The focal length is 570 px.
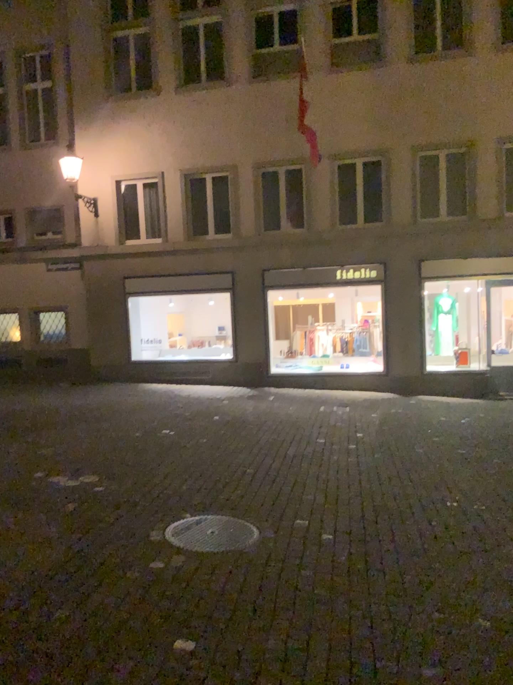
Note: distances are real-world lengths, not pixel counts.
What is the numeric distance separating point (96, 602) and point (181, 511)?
1.42 m

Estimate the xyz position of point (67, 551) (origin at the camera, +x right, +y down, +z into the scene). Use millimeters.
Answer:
(-1297, 1485, 3934)

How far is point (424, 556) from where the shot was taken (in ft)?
13.6

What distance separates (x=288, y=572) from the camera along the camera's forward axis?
151 inches

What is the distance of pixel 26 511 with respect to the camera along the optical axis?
4484 mm

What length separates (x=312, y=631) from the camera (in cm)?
314

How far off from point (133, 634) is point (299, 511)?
2.11m

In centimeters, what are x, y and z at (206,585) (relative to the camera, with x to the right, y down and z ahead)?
(-31, 159, 362)

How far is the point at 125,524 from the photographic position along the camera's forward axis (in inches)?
174

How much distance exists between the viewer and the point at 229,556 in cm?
406

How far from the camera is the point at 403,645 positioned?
3.03 meters

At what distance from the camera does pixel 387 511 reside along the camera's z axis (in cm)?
499

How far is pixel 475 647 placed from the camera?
2998mm

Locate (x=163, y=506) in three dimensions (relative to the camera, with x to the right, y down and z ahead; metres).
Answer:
(-0.77, 1.43, 4.80)
